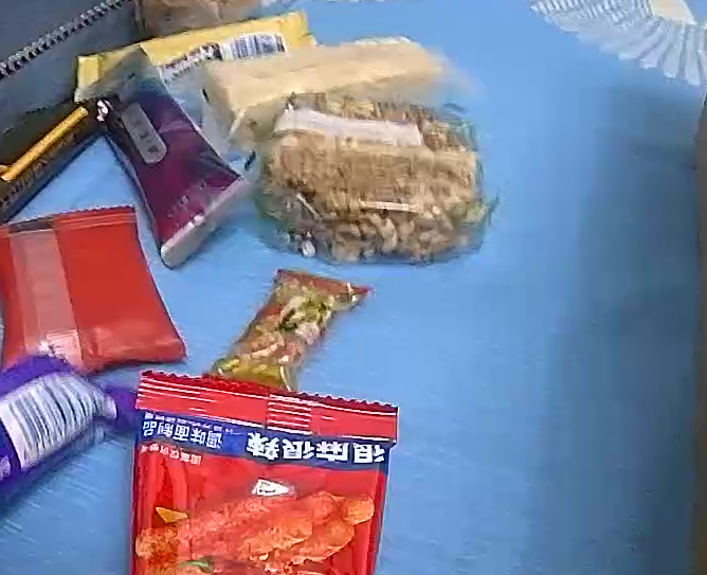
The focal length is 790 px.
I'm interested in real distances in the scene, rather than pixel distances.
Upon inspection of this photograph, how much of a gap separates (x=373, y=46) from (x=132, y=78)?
0.112 meters

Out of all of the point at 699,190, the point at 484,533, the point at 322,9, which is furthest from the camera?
the point at 322,9

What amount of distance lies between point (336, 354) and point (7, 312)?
103 mm

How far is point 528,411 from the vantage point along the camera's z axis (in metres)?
0.232

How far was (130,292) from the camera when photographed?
0.241 metres

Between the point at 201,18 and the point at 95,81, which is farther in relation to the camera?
the point at 201,18

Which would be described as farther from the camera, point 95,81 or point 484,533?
point 95,81

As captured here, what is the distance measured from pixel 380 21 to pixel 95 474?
36.3 centimetres

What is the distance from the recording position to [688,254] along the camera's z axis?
0.308 metres

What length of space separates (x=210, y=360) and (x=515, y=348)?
3.85 inches

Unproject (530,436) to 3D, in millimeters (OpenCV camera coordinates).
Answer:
(52, 42, 224)

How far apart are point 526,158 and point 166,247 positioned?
17.2 centimetres

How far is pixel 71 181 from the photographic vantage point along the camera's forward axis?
317mm

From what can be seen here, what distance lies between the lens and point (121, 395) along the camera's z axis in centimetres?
21.3

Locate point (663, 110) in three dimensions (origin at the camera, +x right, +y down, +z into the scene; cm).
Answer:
(17.3, -10.2, 41.2)

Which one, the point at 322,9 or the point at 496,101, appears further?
the point at 322,9

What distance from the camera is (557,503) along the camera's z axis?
8.12 inches

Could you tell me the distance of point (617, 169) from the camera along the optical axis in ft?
1.164

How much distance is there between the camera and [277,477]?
157mm

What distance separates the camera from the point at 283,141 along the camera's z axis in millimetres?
292

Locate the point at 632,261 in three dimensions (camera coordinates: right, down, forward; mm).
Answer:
(110, -13, 299)

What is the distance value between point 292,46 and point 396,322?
18.9 centimetres

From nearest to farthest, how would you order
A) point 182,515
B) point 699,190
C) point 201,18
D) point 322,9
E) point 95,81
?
point 182,515 < point 699,190 < point 95,81 < point 201,18 < point 322,9
